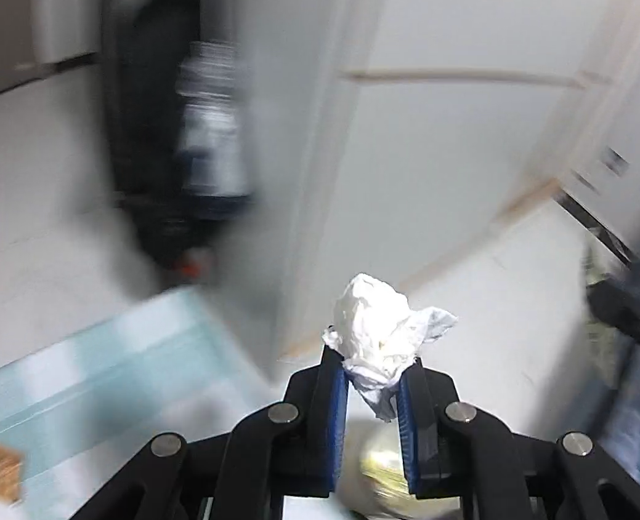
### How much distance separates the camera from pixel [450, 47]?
Somewhere near 0.395 m.

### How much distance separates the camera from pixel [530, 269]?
Somewhere near 1.260 m.

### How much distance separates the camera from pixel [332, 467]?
Somewhere near 0.072 m.

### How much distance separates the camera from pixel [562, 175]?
Somewhere near 1.508 m.

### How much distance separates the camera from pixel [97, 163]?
Somewhere near 1.247 m.

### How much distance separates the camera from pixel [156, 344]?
Somewhere near 0.420 m.

